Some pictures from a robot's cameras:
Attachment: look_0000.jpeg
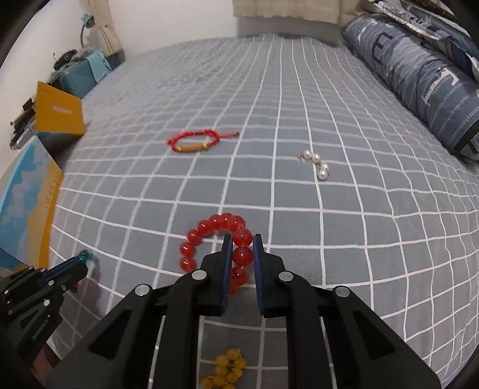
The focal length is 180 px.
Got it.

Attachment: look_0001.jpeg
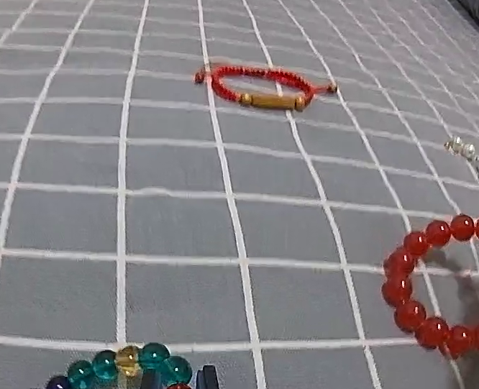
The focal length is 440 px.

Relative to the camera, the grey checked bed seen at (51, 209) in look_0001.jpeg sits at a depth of 17.7cm.
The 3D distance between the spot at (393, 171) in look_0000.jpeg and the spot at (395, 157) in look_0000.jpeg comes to 3.9cm.
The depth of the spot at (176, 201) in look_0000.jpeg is 19.0cm.
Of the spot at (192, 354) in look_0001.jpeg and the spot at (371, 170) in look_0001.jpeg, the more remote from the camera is the spot at (371, 170) in look_0001.jpeg.
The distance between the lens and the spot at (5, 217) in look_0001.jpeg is 16.8cm.
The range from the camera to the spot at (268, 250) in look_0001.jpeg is 19.1cm.
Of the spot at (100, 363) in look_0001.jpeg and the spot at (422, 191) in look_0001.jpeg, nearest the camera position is the spot at (100, 363) in look_0001.jpeg.
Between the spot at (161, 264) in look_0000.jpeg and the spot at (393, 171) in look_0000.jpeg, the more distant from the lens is the spot at (393, 171) in look_0000.jpeg.
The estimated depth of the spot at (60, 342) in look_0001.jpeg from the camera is 14.0cm.
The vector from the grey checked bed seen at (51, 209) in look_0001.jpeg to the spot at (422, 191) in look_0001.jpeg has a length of 21.1cm.
